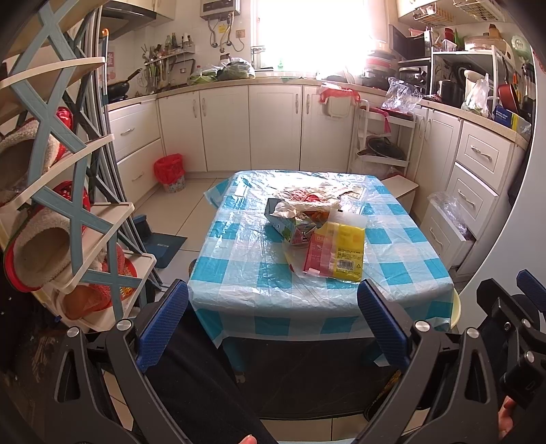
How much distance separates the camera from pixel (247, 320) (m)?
0.303 m
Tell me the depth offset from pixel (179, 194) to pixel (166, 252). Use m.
-0.530 m
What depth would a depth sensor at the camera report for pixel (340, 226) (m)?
0.371 m
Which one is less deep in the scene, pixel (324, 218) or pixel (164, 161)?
pixel (324, 218)
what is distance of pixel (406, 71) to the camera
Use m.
1.093 m
